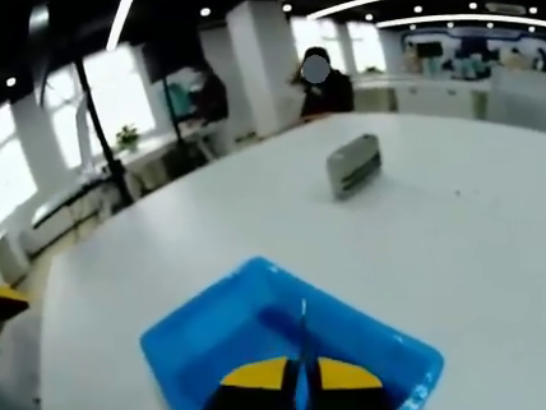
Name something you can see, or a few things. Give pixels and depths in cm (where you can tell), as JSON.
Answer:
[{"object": "tweezers", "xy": [306, 345]}, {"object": "blue container", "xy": [195, 341], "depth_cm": 19.6}]

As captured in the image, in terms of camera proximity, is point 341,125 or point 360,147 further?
point 341,125

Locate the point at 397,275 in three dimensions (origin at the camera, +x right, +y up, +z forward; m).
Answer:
(0.117, -0.066, 0.230)

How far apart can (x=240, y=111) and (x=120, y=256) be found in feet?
14.125

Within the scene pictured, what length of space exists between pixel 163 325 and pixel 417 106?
2650 mm

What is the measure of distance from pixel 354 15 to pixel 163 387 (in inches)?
258.27

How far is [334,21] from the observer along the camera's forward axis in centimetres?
470.2

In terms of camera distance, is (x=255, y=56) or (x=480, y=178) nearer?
(x=480, y=178)

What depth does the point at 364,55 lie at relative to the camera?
16.795ft

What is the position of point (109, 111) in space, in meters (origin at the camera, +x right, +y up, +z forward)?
(-2.437, 1.403, 3.287)

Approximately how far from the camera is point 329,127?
89.2cm

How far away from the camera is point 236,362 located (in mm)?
188

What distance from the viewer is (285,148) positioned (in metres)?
0.756

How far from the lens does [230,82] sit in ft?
13.701

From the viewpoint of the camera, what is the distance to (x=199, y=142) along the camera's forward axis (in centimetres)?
224.2

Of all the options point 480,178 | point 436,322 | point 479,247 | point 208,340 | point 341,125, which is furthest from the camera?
point 341,125

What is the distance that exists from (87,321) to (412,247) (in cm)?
42.1

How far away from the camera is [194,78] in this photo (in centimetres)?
222.2
